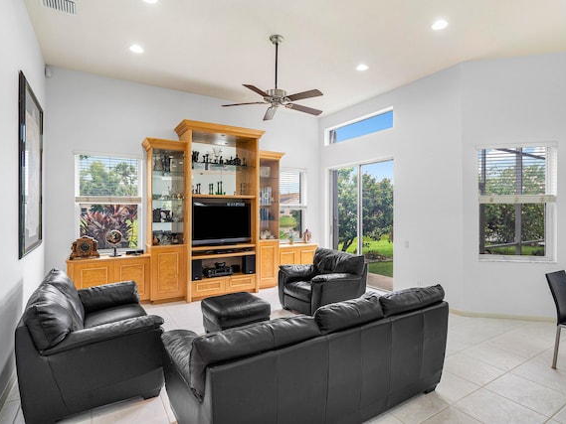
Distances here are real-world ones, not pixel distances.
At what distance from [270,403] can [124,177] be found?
4.65 metres

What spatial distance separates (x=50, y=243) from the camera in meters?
4.83

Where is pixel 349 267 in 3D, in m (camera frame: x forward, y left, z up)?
(4.58, -0.93, -0.78)

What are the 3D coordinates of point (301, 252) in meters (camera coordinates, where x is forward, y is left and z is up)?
(6.56, -0.38, -0.81)

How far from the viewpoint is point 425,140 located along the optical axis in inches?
200

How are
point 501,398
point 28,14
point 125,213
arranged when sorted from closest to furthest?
point 501,398, point 28,14, point 125,213

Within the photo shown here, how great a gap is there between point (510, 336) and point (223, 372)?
3765mm

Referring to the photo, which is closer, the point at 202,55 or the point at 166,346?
the point at 166,346

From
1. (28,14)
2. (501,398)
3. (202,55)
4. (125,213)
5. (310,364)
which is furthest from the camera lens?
(125,213)

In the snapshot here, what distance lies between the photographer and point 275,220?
634 cm

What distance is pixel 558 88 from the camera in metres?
4.23

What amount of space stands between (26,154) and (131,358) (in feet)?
7.53

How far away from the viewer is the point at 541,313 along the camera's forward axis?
432 cm

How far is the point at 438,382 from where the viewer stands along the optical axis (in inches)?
106

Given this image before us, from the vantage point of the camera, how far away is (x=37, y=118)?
387 cm

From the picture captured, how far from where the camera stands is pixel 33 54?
12.4 ft

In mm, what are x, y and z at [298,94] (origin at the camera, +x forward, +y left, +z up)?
(3735, -182, 1330)

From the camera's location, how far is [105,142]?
517cm

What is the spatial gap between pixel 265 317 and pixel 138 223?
3.05 metres

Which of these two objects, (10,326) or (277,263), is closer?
(10,326)

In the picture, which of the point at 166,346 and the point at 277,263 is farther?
the point at 277,263

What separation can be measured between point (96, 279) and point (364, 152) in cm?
488

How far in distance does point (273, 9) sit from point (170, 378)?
11.3ft
